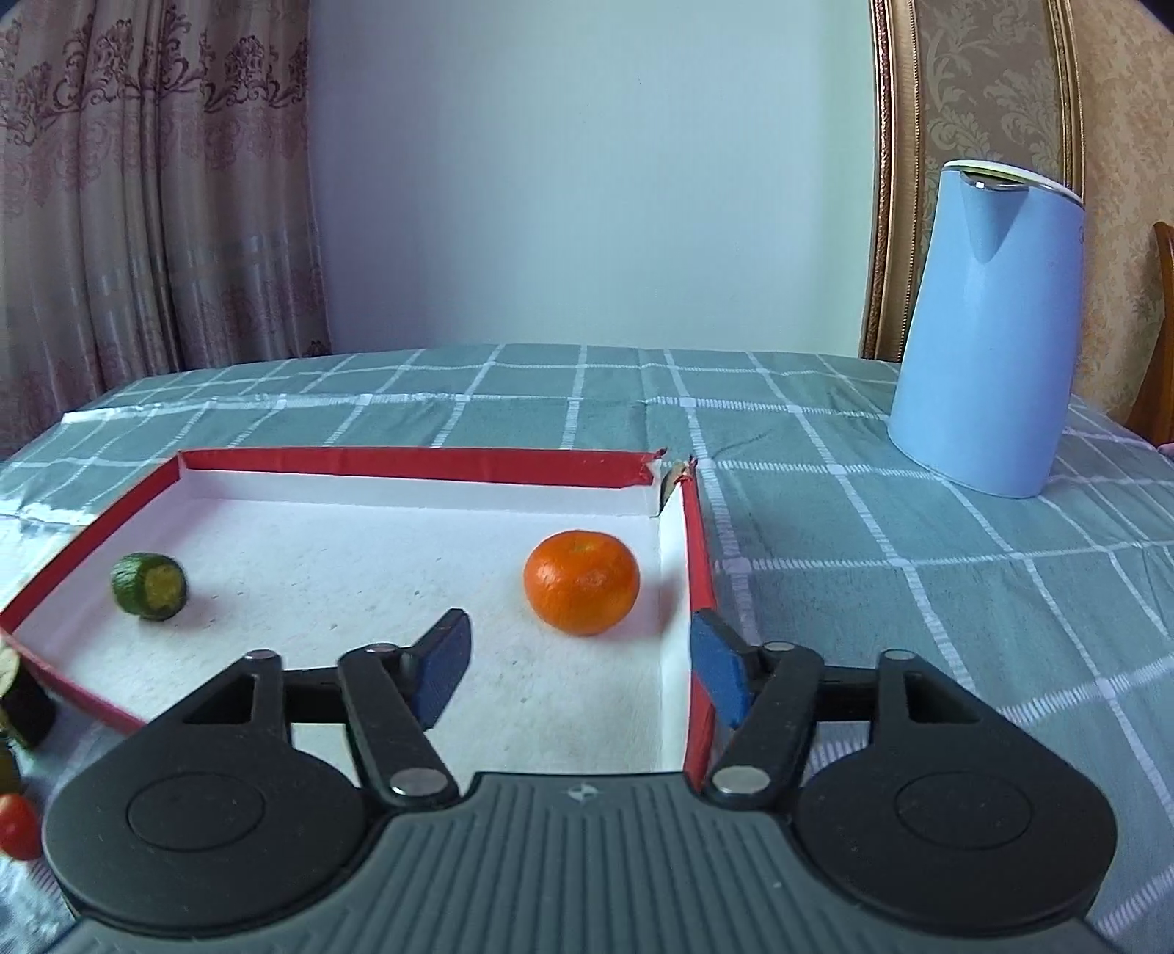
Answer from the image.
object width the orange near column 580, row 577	4.4 centimetres
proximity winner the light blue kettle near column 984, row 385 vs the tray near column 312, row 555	the tray
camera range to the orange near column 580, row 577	20.0 centimetres
